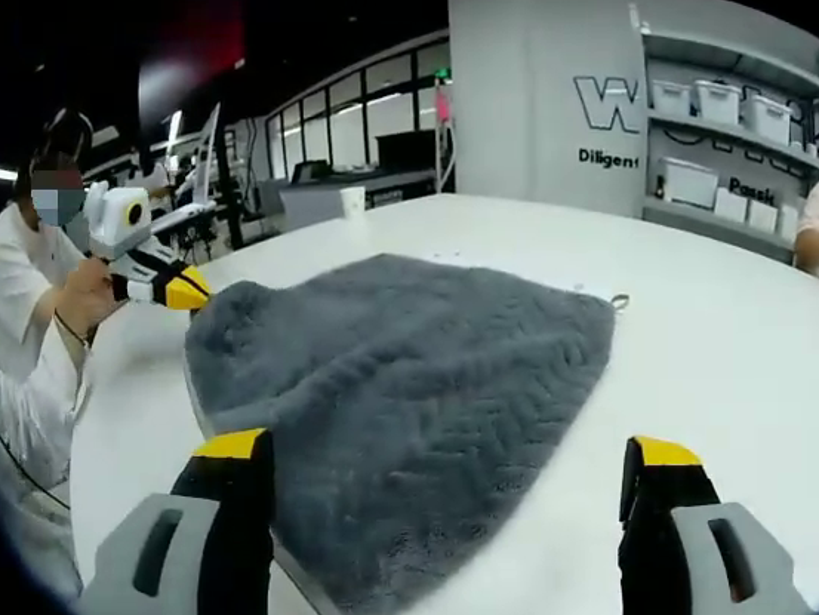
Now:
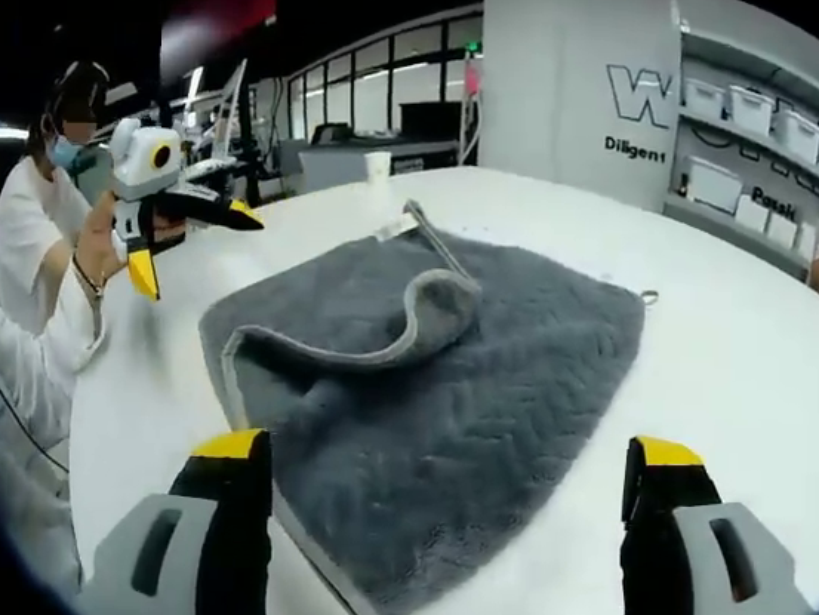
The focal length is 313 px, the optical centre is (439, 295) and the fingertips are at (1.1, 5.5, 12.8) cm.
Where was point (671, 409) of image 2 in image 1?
[648, 409]
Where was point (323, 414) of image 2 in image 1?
[297, 436]
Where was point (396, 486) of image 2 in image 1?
[364, 500]
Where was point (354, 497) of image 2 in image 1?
[326, 510]
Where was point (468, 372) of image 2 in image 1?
[435, 391]
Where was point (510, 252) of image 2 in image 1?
[477, 274]
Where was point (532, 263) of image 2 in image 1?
[499, 281]
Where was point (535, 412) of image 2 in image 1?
[501, 423]
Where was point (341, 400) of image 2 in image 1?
[313, 423]
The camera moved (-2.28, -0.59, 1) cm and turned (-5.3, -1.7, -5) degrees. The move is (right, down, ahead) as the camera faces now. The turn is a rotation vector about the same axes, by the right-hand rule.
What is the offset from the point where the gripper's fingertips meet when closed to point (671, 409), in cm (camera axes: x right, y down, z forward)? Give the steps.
Match in image 1: (648, 409)
Lens distortion: too large to triangulate
Depth: about 18.2 cm
Right of the camera: about 18.0 cm
Down from the camera: about 8.8 cm
Offset = (right, down, depth) - fingertips = (18.0, 8.8, 18.2) - (1.1, 5.5, 12.8) = (16.9, 3.3, 5.4) cm
Would the fingertips close on that exact spot? no
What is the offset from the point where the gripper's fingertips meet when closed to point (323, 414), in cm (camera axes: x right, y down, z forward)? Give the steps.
Match in image 1: (297, 436)
Lens distortion: too large to triangulate
Depth: about 16.6 cm
Right of the camera: about -6.8 cm
Down from the camera: about 7.0 cm
Offset = (right, down, depth) - fingertips = (-6.8, 7.0, 16.6) - (1.1, 5.5, 12.8) = (-7.9, 1.5, 3.8) cm
Would the fingertips close on that exact spot? no
